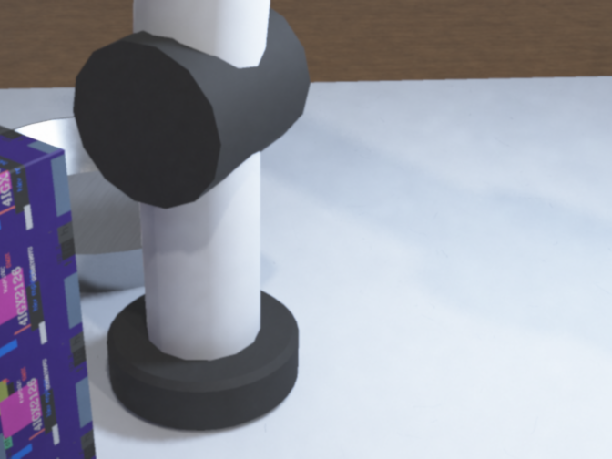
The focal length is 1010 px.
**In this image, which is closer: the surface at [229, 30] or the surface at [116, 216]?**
the surface at [229, 30]

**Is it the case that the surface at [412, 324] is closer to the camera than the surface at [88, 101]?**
no

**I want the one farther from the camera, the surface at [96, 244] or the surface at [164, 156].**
the surface at [96, 244]

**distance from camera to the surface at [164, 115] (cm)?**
around 49.3 centimetres

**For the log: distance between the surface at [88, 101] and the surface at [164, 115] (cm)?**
around 4.6 centimetres

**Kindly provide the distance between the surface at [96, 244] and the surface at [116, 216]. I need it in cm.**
around 4.5 centimetres

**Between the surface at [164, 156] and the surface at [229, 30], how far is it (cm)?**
around 7.0 centimetres

